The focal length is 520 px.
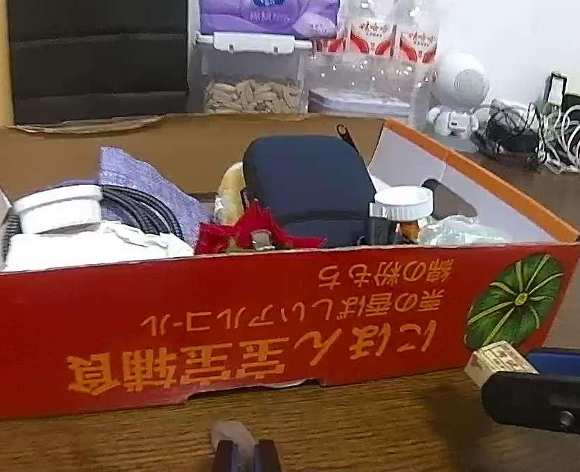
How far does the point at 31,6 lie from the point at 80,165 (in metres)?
0.23

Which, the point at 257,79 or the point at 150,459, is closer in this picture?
the point at 150,459

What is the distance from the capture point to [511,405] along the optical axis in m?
0.16

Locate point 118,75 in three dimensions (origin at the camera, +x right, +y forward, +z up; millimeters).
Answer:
(-169, 492, 169)

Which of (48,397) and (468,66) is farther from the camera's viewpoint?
(468,66)

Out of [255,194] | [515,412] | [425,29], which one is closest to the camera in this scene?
[515,412]

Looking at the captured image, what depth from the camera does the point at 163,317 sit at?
0.17 m

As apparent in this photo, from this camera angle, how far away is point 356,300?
19.7 cm

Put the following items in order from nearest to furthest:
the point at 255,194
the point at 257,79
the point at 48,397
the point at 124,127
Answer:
the point at 48,397 → the point at 255,194 → the point at 124,127 → the point at 257,79

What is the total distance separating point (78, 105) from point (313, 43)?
0.803 feet

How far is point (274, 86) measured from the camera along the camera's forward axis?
0.52 metres

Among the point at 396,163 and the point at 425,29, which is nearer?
the point at 396,163

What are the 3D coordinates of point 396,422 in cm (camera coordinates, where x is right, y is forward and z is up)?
(4.6, 20.4, -7.7)

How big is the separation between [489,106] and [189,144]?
493 millimetres

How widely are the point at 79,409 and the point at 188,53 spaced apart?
431 millimetres

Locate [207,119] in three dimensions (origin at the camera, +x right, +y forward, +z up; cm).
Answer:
(-5.9, 37.7, 8.8)

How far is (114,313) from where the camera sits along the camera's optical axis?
168 millimetres

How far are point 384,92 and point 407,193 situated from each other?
41.2cm

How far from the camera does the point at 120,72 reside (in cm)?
49.1

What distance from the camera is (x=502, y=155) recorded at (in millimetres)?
683

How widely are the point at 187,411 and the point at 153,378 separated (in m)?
0.02

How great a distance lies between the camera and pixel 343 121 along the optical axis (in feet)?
1.34

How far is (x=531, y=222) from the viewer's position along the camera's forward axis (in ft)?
0.87
